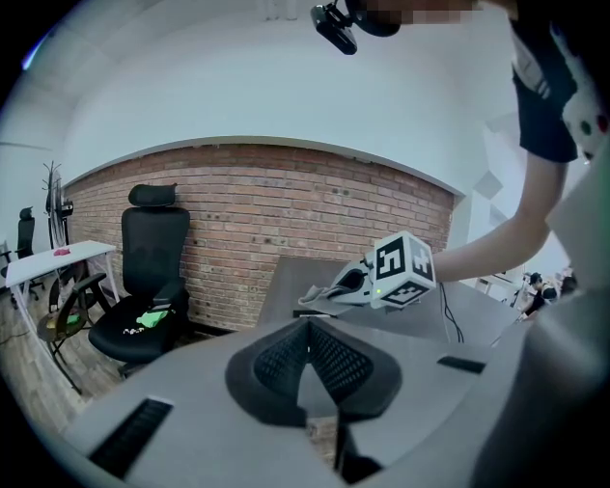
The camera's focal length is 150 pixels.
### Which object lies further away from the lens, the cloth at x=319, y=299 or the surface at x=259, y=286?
the surface at x=259, y=286

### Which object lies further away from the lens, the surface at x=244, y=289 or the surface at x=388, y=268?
the surface at x=244, y=289

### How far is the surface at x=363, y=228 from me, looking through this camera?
0.921 meters

